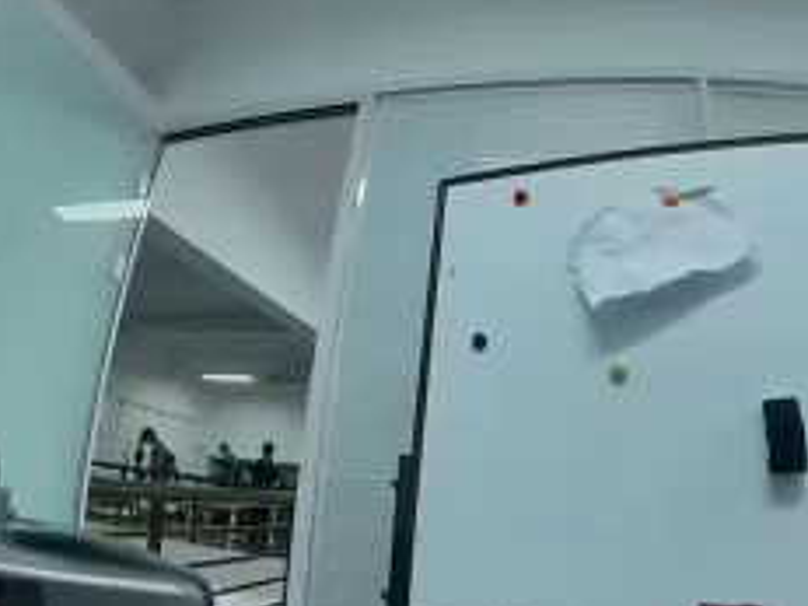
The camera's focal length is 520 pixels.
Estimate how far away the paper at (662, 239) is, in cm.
90.4
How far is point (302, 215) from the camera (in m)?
2.420
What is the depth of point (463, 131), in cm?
167.7
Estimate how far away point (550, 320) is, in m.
0.903
